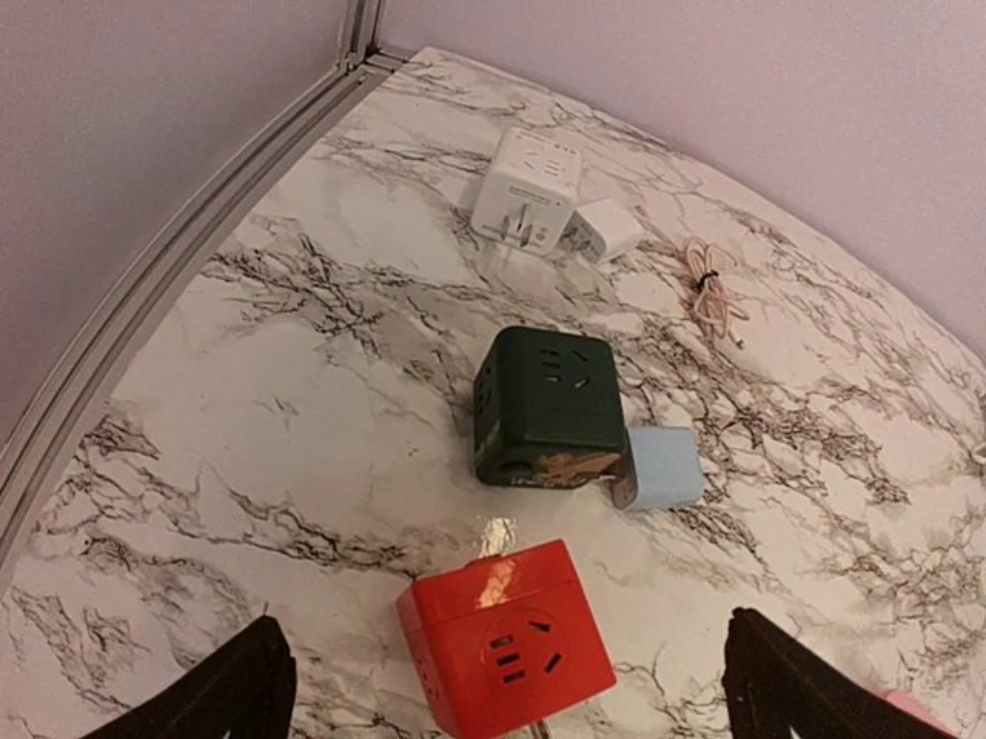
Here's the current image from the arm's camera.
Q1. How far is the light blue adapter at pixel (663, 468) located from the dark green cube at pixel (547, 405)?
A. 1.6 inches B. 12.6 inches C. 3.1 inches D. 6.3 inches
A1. C. 3.1 inches

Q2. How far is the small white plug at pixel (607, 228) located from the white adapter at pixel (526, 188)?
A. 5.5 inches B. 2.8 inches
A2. B. 2.8 inches

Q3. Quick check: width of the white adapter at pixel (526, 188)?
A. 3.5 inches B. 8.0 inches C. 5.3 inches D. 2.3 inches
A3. D. 2.3 inches

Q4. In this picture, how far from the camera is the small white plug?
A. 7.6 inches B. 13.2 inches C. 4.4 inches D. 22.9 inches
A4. B. 13.2 inches

